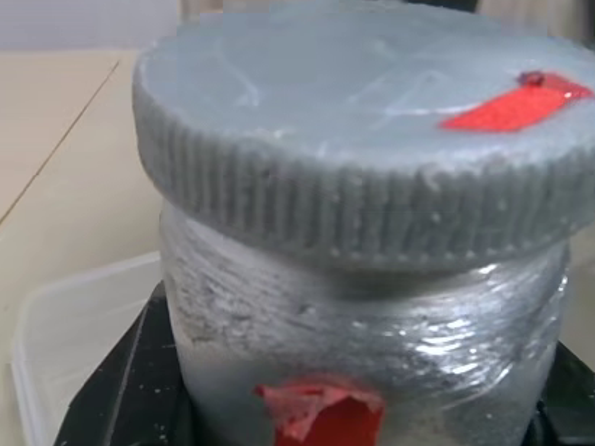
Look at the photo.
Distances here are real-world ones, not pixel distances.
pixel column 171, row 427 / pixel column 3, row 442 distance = 0.191 m
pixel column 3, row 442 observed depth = 0.209 m
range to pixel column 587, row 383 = 0.069 m
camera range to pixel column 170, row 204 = 0.058 m
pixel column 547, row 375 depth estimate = 0.065 m
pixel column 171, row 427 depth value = 0.059 m
